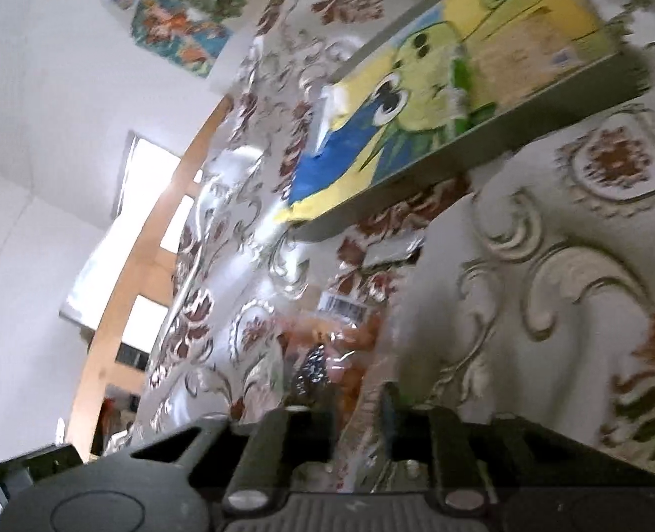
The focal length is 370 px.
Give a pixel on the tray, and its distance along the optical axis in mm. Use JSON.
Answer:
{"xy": [501, 141], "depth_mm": 213}

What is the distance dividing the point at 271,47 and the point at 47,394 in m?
2.307

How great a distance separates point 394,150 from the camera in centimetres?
34.5

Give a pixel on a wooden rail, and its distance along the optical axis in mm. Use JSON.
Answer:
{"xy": [151, 256], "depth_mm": 723}

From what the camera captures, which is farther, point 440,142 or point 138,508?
point 440,142

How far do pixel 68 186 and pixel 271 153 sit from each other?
202.9 cm

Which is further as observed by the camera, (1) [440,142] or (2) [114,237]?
(2) [114,237]

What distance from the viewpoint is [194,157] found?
0.857m

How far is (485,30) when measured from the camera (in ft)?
0.916

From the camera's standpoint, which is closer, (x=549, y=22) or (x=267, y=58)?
(x=549, y=22)

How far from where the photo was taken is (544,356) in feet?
0.459

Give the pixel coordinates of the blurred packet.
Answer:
(344, 358)

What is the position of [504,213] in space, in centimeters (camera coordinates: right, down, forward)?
(9.2, -3.0, 17.9)

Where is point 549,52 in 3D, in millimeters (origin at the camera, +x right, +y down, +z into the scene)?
(139, -145, 180)

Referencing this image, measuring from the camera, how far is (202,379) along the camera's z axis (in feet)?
1.294

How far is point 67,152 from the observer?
1.612 meters

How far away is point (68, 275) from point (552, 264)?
2.682m

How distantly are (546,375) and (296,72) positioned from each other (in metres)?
0.574

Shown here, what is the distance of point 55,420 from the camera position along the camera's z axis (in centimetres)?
169.5

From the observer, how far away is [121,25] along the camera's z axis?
3.230 feet
